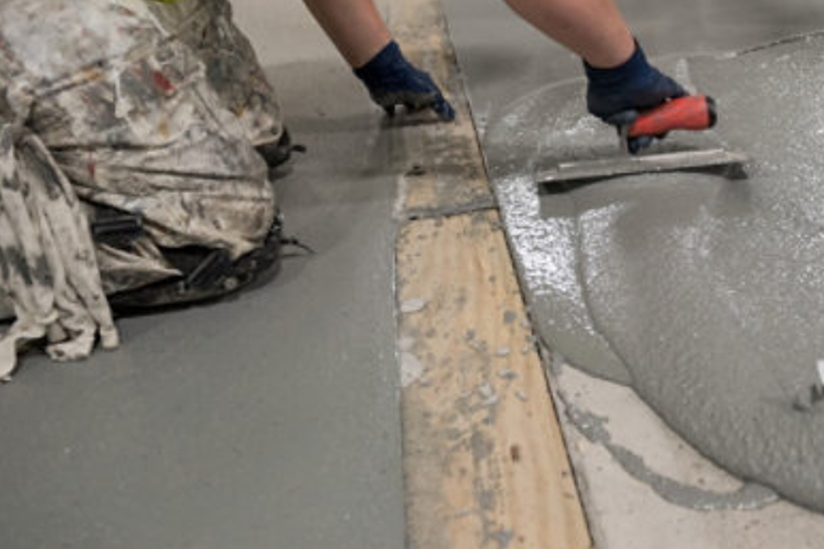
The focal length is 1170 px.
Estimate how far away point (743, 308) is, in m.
1.608
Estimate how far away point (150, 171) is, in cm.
175.7
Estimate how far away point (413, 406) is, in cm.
151.0
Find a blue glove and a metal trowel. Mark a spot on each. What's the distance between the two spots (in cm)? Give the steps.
Blue glove: at (628, 92), depth ≈ 192.6 cm
Metal trowel: at (652, 161), depth ≈ 198.4 cm
Difference in the image plane ≈ 12.0 cm
Depth difference = 198.4 − 192.6 = 5.8 cm
Total distance = √(difference in the image plane² + depth difference²) = √(12.0² + 5.8²) = 13.3 cm
